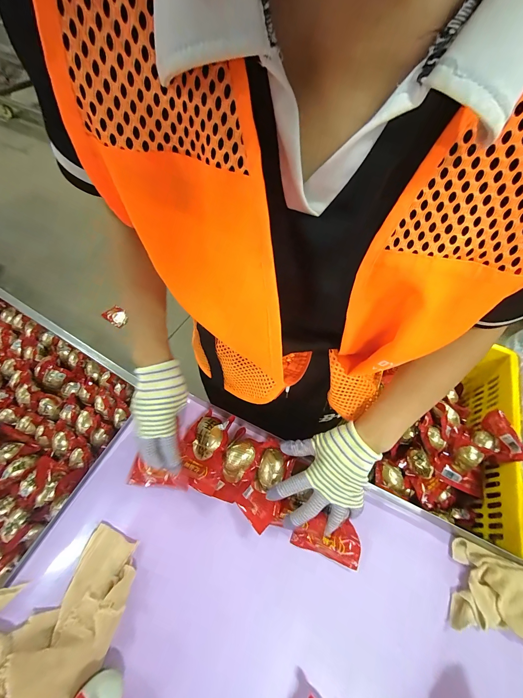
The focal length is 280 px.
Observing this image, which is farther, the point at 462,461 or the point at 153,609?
the point at 462,461

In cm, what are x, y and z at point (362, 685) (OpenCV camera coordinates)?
(12.4, 41.4, 33.9)

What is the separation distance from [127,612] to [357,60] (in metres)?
0.581

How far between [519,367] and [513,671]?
0.519 meters

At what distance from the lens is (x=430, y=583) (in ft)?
1.309

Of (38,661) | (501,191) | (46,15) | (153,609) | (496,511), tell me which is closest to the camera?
(46,15)

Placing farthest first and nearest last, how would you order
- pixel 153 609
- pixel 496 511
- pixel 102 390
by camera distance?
pixel 102 390, pixel 496 511, pixel 153 609

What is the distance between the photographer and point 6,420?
0.603 meters

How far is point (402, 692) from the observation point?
337 millimetres

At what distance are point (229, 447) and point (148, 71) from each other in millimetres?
417

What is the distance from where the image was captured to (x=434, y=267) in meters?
0.172

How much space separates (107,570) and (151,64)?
513 mm

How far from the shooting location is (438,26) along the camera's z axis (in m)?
0.118

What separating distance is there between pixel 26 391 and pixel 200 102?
71.3 centimetres

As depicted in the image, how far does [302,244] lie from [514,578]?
1.781 ft

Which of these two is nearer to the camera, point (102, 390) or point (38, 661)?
point (38, 661)

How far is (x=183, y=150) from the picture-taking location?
0.545ft

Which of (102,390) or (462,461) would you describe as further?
(102,390)

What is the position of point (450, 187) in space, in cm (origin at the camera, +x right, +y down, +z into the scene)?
(10.8, -9.2, 15.8)

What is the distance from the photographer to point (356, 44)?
13.2 cm

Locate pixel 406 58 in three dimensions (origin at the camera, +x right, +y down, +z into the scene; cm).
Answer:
(6.8, -13.5, 12.9)

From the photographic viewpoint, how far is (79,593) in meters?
0.344

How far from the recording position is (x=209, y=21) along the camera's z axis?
112mm
